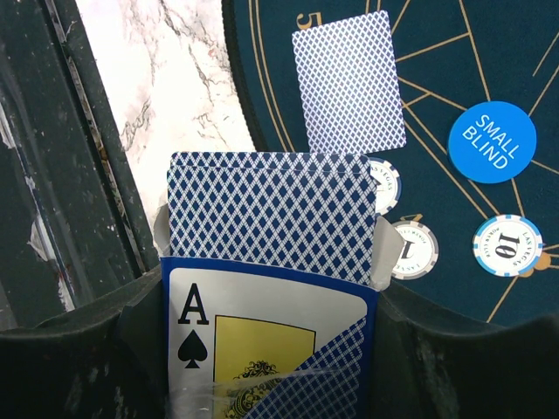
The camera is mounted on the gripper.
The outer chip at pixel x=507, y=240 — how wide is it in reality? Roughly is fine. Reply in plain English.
Probably around 4 cm.
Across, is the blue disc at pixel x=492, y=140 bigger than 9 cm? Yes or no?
No.
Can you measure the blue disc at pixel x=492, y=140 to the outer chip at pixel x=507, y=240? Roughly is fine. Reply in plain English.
My estimate is 6 cm.
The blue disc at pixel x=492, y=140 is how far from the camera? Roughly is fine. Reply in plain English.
Its depth is about 21 cm.
